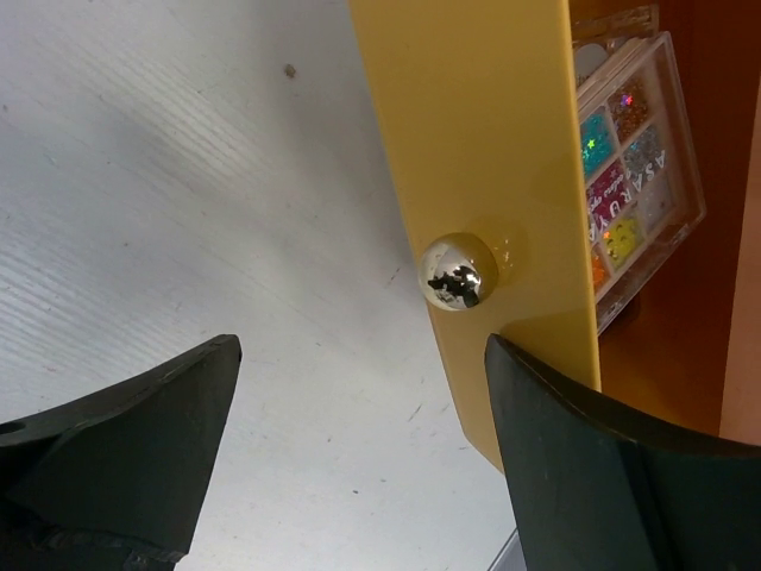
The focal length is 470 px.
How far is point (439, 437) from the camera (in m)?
0.349
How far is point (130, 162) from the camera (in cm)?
20.6
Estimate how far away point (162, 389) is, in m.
0.097
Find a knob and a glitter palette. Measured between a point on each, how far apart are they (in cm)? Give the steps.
Knob: pixel (458, 274), depth ≈ 12.7 cm
Glitter palette: pixel (646, 205), depth ≈ 16.8 cm
Gap across the image ≈ 8.0 cm
Depth gap = 16.8 − 12.7 = 4.1 cm
Straight-line distance = √(gap across the image² + depth gap²) = √(8.0² + 4.1²) = 9.0 cm
